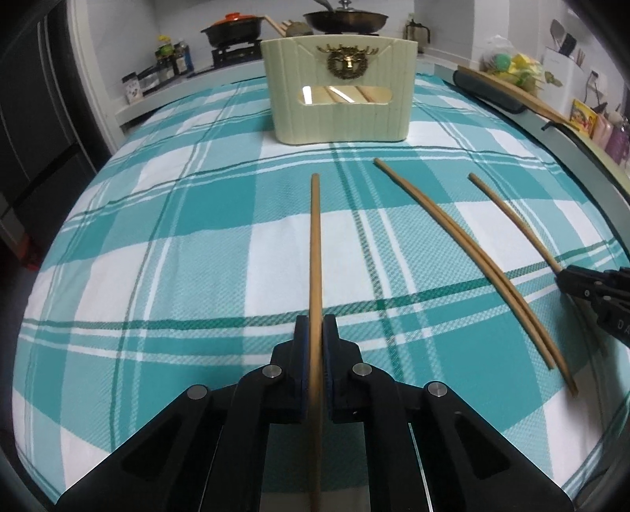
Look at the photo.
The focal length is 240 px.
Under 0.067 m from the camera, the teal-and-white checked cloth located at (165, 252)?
No
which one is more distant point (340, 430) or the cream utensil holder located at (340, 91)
The cream utensil holder located at (340, 91), I'd say.
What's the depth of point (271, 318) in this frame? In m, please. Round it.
It's 0.13 m away.
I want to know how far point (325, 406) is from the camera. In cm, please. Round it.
I'd estimate 10 cm.
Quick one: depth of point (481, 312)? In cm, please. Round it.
Close to 12 cm.
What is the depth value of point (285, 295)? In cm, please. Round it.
It's roughly 14 cm from the lens.
